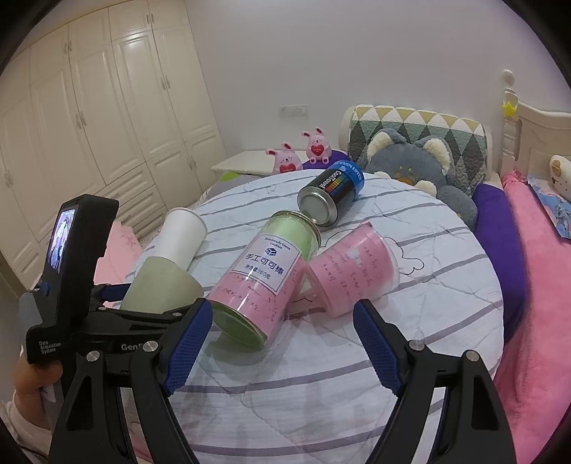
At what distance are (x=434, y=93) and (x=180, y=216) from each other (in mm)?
1149

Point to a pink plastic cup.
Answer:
(353,271)

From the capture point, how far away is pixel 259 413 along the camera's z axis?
134 millimetres

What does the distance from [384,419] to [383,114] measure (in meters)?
1.10

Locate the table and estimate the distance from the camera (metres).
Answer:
(321, 410), 0.128 metres

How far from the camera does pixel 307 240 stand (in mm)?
230

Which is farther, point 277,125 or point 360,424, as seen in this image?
point 277,125

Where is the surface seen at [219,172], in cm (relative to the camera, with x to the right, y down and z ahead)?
(-48.9, -56.2, 161.5)

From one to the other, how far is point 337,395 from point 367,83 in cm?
126.3

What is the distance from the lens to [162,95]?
1.35 m

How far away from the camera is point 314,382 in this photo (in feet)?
0.49

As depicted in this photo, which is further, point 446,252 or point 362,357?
point 446,252

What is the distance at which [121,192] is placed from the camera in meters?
1.42

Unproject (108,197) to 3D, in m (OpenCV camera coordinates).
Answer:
(-1.399, -0.382, 1.342)

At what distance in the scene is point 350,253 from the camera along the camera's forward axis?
0.579ft

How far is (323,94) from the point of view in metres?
1.07

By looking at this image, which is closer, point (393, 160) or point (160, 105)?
point (393, 160)

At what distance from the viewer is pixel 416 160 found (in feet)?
2.19

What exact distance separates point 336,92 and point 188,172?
1.44m
